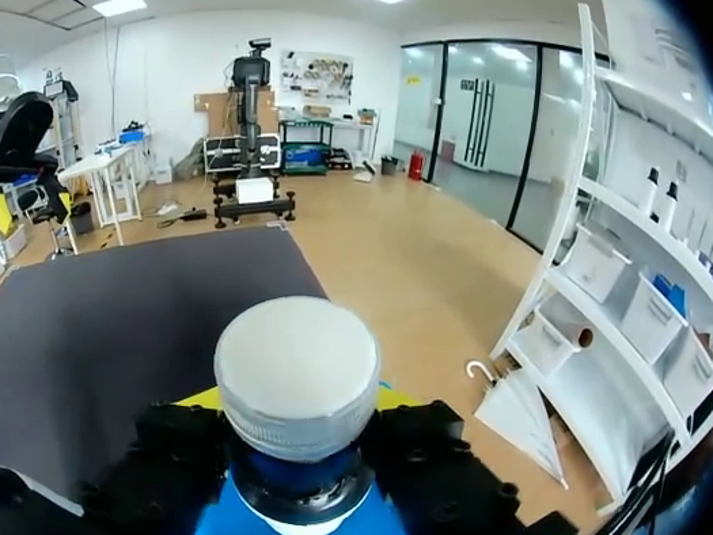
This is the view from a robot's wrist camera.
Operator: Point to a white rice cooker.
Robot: I can't answer that: there isn't a white rice cooker in the photo.
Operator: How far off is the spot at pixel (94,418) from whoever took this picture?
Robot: Approximately 0.167 m
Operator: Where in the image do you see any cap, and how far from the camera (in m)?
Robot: (298,368), 0.067 m
